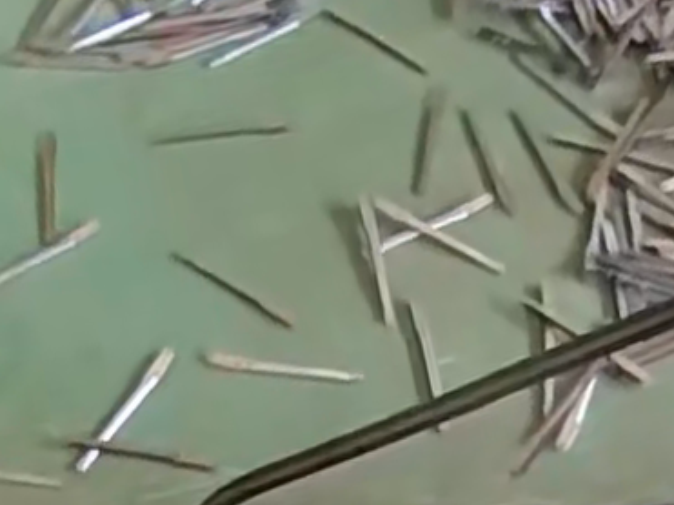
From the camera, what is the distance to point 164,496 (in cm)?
47.5

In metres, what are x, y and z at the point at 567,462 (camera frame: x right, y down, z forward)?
(0.095, 0.087, 0.488)

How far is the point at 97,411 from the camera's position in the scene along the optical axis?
50.1 cm

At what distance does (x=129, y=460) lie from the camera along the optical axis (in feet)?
1.60

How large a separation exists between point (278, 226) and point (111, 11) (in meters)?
0.17

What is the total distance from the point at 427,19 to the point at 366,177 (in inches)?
4.17

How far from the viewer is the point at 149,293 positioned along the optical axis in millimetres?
540

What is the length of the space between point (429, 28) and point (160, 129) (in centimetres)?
14.9

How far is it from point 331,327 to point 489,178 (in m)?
0.11

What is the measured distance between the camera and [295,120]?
60.0 cm

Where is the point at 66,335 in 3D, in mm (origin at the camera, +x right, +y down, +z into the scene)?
(-122, 37, 525)

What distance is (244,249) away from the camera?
1.821ft

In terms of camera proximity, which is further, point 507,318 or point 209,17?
point 209,17

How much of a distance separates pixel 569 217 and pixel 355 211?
0.10 m

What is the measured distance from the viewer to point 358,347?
519mm

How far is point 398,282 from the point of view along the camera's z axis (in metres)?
0.54

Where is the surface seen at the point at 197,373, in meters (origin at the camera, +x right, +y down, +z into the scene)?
(-0.061, 0.053, 0.513)

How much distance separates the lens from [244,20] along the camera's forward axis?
0.64 m

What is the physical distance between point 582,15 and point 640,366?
0.21m

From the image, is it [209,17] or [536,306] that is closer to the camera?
[536,306]
